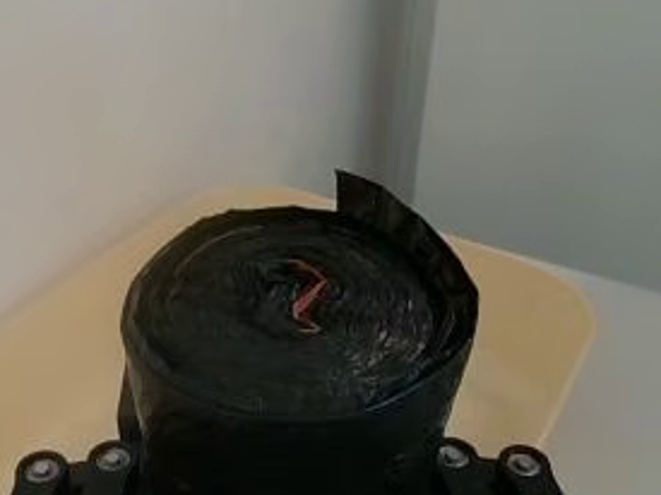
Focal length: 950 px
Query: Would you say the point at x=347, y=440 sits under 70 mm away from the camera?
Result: No
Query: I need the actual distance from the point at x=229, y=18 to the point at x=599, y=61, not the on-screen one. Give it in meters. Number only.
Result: 0.391
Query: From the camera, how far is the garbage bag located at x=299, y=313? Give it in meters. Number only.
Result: 0.150
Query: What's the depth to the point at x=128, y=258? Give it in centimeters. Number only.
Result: 55.7
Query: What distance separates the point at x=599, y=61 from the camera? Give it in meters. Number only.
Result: 0.869
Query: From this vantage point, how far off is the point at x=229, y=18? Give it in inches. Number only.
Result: 24.4
